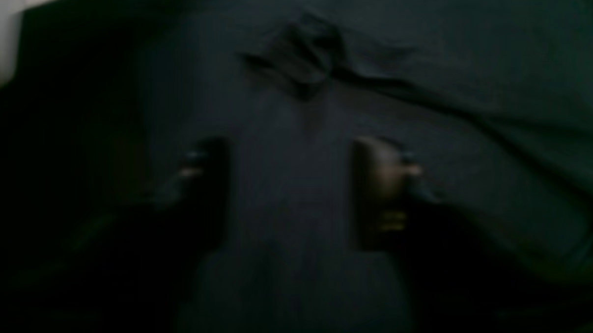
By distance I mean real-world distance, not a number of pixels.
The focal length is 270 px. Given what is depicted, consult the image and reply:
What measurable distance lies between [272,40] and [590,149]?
36.0cm

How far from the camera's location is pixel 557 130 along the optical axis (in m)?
0.287

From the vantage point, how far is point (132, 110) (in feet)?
0.839

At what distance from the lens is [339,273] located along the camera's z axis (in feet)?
0.746

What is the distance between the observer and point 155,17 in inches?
11.22

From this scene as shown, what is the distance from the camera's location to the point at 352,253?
9.15 inches

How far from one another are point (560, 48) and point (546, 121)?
10.9 cm

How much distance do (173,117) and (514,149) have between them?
0.347 meters

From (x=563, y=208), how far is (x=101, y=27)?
511mm

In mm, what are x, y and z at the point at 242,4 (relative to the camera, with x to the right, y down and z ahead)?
(-60, -180, 295)

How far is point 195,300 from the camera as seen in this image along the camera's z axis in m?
0.213

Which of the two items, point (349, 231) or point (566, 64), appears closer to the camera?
point (349, 231)

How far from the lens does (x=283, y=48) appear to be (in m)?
0.283

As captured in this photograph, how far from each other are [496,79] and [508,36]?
6.9 centimetres

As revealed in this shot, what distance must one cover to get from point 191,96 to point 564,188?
389mm

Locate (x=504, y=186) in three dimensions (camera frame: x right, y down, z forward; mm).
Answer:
(209, 20, 267)

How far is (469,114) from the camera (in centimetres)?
28.2

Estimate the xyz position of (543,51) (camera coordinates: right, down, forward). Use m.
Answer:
(0.295, -0.138, 0.316)

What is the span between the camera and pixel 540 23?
0.328m
